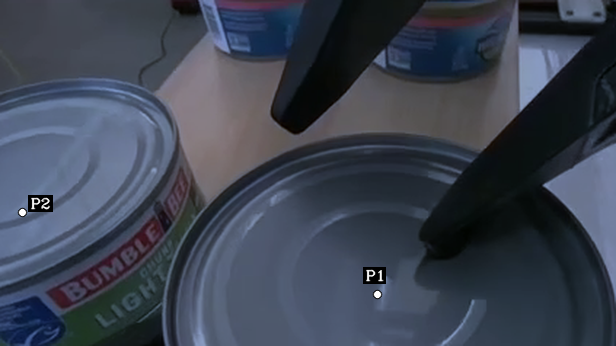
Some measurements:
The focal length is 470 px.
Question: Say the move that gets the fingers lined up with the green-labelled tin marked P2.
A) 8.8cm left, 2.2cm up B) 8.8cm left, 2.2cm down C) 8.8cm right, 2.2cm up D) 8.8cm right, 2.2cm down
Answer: A)

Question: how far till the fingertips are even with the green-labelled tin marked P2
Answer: 1.4cm.

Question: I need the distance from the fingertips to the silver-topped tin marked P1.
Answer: 1.4cm.

